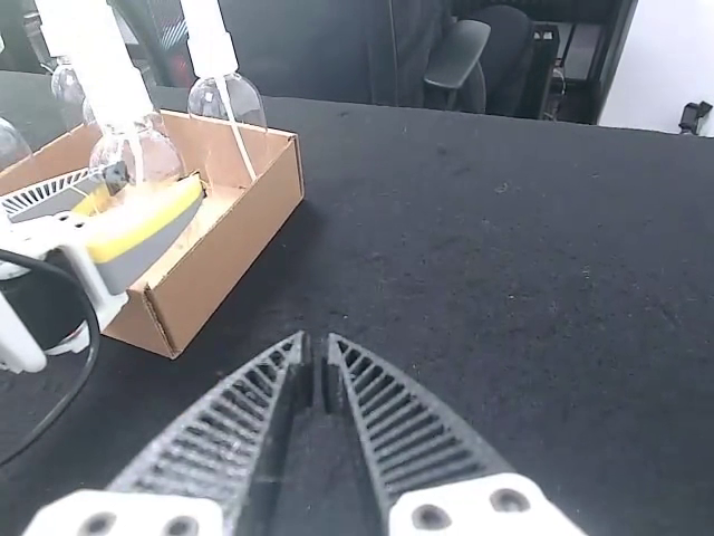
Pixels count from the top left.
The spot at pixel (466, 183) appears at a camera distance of 35 cm.
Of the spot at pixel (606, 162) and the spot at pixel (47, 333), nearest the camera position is the spot at pixel (47, 333).
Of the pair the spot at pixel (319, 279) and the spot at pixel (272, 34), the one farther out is the spot at pixel (272, 34).
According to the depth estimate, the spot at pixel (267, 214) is 32 cm from the camera.
